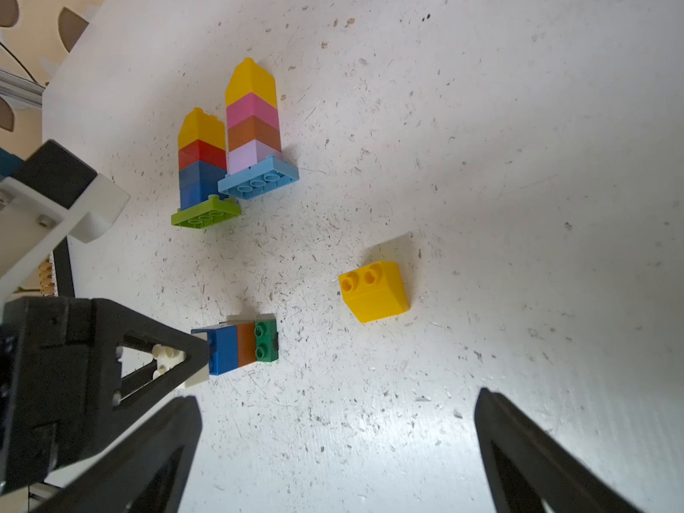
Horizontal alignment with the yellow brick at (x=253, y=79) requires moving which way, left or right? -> From what I can see, left.
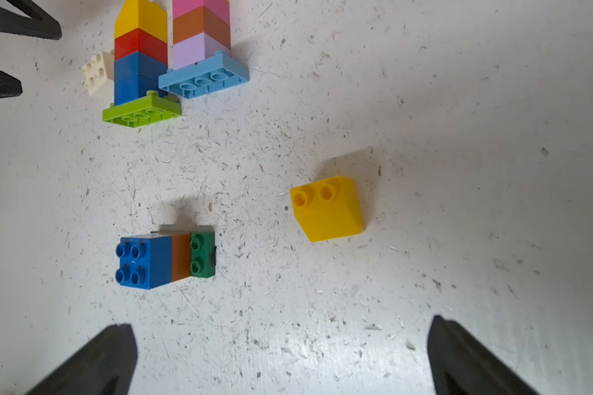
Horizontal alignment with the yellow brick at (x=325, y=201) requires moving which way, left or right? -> From what I can see, right.
